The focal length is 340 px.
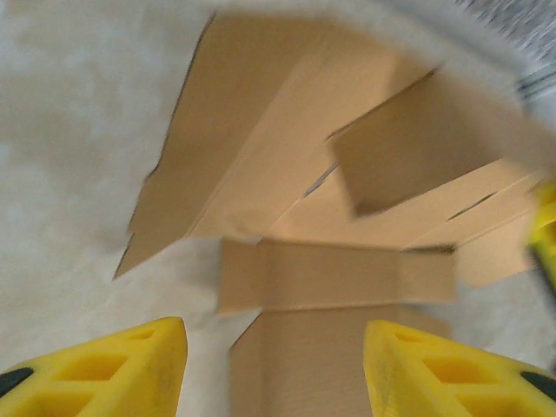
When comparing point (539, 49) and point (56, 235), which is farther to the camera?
point (539, 49)

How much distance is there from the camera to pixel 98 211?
0.195 metres

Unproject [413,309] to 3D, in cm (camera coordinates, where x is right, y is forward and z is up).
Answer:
(13.0, 31.5, -9.1)

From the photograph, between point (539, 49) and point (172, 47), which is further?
point (539, 49)

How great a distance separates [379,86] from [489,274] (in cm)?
28.3

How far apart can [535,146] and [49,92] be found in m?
0.252

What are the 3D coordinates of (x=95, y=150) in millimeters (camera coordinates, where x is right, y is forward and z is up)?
(-105, 202, 36)

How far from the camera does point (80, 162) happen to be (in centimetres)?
19.6

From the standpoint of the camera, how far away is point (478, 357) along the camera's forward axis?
0.227 ft

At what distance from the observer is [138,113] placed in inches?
8.73

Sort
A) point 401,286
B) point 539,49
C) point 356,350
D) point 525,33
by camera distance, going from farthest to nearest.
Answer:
point 539,49 → point 525,33 → point 401,286 → point 356,350

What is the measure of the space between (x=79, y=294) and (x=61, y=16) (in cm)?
17.1

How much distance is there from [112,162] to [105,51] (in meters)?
0.077

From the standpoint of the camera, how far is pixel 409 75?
5.35 inches

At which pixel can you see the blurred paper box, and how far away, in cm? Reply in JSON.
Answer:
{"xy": [287, 174], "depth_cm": 17.9}

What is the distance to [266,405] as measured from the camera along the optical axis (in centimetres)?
21.9

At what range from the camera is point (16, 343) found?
0.161 meters

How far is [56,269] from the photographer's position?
0.581 feet
